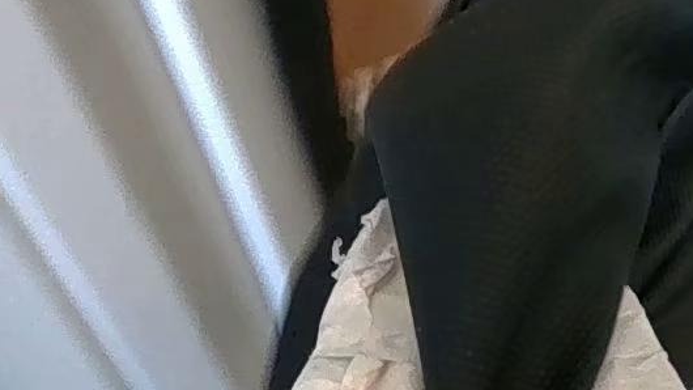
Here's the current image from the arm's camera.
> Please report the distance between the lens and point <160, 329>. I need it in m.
Close to 0.45 m.
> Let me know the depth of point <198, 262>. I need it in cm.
It's 46 cm away.
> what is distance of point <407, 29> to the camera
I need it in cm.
Maybe 59 cm.
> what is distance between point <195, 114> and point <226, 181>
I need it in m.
That's roughly 0.05 m.
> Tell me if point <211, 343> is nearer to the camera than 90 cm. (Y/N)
Y.
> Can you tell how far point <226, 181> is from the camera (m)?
Approximately 0.52 m.
